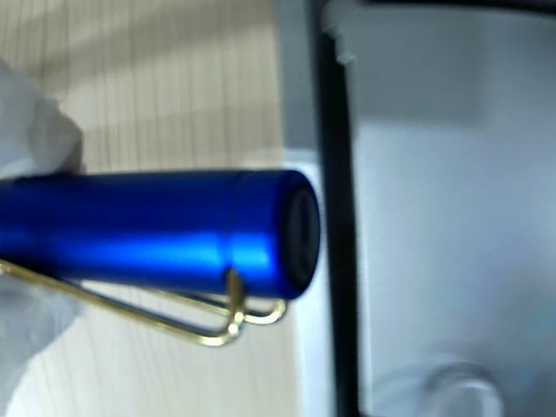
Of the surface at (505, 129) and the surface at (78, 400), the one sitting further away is the surface at (78, 400).
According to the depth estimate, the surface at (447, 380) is 13 centimetres from the camera.
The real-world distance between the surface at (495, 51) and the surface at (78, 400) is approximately 17 centimetres.
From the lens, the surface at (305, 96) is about 13 centimetres away.
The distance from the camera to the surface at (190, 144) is 13 centimetres.
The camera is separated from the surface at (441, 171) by 13 centimetres.
